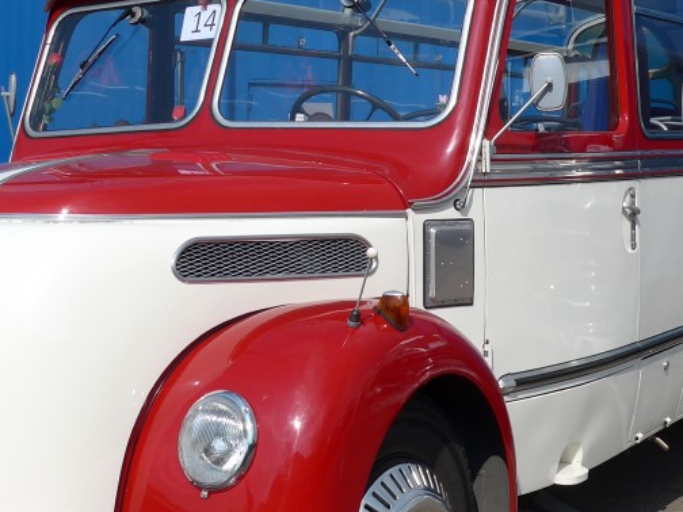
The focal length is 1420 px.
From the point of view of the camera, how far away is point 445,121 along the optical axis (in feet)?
14.2

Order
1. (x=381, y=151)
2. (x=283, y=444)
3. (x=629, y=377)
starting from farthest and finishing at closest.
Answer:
(x=629, y=377) → (x=381, y=151) → (x=283, y=444)

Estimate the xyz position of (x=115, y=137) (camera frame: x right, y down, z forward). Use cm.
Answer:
(-78, -41, 489)

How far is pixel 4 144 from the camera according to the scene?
13790mm

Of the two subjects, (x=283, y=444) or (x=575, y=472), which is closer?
(x=283, y=444)

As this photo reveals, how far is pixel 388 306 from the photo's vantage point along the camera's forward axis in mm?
3740

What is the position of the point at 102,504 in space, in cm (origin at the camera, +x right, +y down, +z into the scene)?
(-58, 60, 347)

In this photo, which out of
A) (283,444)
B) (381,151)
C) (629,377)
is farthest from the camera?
(629,377)

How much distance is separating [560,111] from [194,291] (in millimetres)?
1625

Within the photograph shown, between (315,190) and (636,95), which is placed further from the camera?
(636,95)

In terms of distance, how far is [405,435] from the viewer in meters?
3.83

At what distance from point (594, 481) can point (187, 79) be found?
296cm

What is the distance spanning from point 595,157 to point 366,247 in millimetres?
1230

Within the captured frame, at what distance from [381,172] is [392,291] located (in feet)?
1.32

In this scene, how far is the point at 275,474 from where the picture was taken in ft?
11.0

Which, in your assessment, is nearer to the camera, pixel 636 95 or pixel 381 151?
pixel 381 151

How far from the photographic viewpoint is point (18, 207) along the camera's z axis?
356 centimetres

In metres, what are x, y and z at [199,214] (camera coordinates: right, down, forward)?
(-0.36, -0.11, 3.67)

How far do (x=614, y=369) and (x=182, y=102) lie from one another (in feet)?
5.87

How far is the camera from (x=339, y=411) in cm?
344

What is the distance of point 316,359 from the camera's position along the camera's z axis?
3500 mm

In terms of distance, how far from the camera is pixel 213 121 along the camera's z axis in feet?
15.3

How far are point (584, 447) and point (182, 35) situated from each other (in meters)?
1.98
